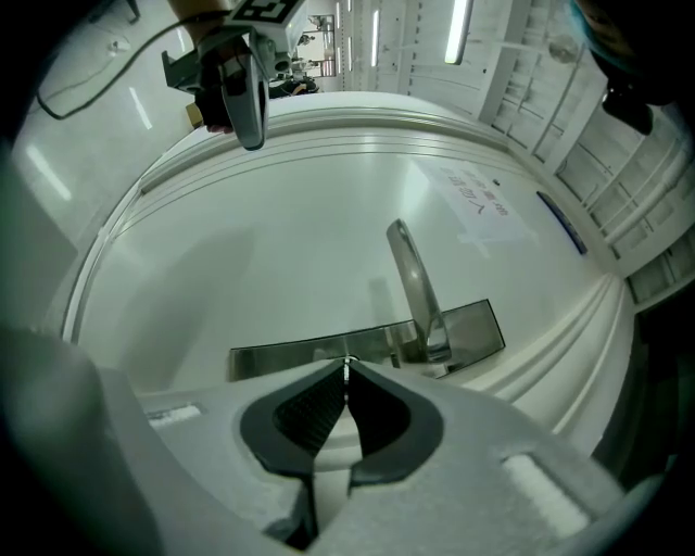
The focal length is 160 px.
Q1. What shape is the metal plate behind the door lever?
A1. A long rectangle

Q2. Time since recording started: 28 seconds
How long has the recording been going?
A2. The recording has been going for 28 seconds.

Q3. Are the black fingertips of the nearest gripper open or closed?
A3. Closed at the tips

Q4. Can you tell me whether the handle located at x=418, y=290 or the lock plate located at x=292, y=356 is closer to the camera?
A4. handle

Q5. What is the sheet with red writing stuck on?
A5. The white door

